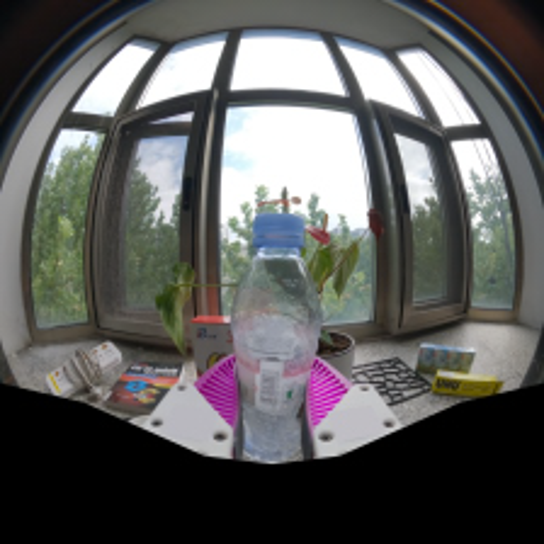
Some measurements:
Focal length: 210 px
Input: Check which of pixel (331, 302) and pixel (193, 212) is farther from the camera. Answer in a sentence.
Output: Comparing pixel (193, 212) and pixel (331, 302), the more distant object is pixel (331, 302).
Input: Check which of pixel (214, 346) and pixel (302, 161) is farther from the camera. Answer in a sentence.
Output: Comparing pixel (302, 161) and pixel (214, 346), the more distant object is pixel (302, 161).
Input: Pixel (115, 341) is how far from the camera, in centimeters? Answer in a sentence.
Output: The camera sees pixel (115, 341) at a depth of 71.0 cm.
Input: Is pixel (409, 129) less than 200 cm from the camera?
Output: yes
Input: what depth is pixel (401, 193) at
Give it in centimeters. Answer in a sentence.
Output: Pixel (401, 193) appears at a camera distance of 69.1 cm.
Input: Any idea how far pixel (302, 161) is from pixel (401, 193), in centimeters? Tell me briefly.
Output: Straight-line distance, pixel (302, 161) to pixel (401, 193): 43.1 cm.
